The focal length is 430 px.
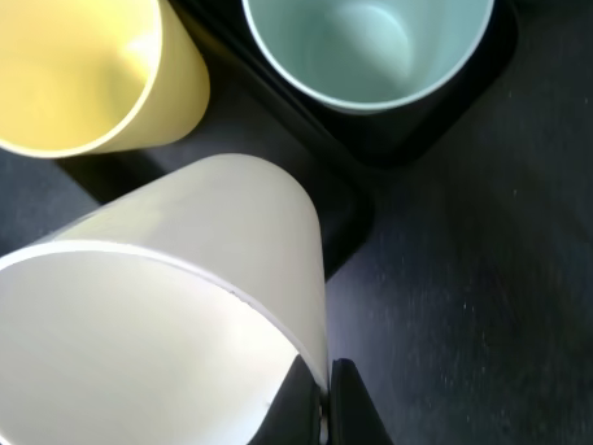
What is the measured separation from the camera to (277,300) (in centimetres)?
8.4

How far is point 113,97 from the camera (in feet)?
0.773

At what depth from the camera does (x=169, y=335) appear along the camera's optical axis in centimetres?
14.8

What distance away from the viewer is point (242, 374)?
0.468ft

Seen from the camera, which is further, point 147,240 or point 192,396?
point 192,396

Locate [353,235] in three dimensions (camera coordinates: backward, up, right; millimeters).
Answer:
(-246, -8, 34)

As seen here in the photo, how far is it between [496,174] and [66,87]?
0.224m

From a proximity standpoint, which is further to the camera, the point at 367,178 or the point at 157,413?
the point at 367,178

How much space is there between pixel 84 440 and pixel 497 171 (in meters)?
0.224

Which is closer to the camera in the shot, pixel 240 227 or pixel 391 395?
pixel 240 227

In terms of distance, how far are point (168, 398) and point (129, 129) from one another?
0.321 ft

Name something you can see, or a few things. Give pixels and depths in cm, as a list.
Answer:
- white cup (169, 305): 15.1 cm

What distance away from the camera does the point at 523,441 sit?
0.813 feet

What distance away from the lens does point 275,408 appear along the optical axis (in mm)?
69

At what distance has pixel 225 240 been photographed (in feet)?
0.309

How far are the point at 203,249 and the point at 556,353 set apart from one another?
0.804ft

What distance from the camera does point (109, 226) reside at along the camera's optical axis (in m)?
0.089

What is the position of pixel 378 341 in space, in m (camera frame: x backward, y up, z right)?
(-0.253, -0.073, 0.050)
